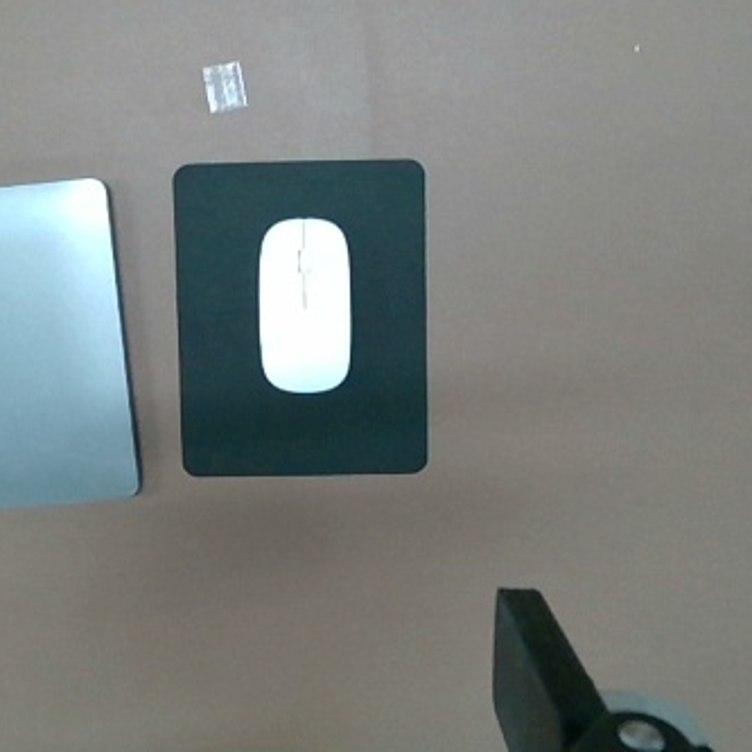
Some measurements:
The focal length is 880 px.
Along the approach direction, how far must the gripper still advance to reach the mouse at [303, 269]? around 0.405 m
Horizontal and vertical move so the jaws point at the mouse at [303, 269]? 0.016 m to the right, 0.032 m up
